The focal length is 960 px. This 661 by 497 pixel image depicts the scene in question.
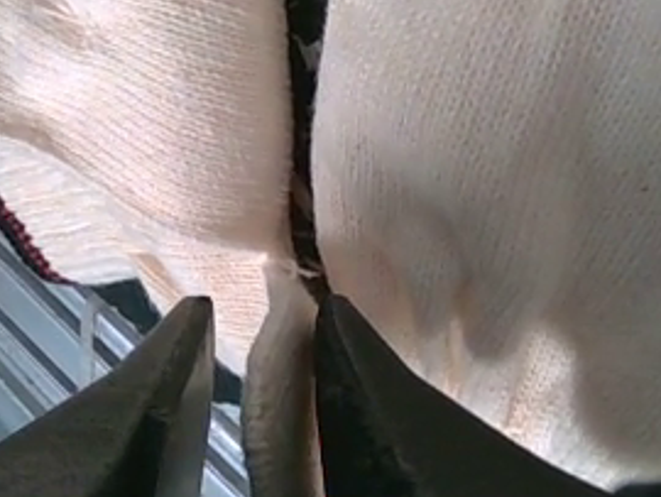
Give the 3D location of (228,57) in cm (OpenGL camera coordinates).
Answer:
(-1.5, 2.9, -14.3)

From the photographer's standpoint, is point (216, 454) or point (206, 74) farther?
point (216, 454)

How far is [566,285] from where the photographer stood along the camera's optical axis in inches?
5.48

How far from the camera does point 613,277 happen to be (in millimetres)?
134

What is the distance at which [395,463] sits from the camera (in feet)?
0.272

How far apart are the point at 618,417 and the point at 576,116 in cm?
4.5

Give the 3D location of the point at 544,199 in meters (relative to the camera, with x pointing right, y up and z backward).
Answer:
(0.029, 0.007, -0.134)

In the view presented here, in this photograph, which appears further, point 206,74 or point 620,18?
point 206,74

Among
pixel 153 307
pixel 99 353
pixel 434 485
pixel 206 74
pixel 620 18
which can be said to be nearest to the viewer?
pixel 434 485

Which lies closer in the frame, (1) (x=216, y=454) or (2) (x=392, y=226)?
(2) (x=392, y=226)

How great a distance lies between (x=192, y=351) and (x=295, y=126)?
2.22 inches

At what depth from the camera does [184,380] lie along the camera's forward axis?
0.358 ft

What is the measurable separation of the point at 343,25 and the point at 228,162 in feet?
0.091

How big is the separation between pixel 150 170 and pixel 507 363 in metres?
0.063

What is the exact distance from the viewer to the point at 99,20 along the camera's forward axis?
145mm

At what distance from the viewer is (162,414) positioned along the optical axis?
96 millimetres

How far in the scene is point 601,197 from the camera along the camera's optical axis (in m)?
0.130

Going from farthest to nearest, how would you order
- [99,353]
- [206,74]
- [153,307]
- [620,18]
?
[99,353], [153,307], [206,74], [620,18]

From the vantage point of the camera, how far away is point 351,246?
0.159 metres

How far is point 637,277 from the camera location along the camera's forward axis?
0.431 feet

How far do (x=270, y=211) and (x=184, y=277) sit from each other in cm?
2.6

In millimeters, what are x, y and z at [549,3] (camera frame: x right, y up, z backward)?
(28, 31, -122)

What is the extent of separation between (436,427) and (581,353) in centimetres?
5.5
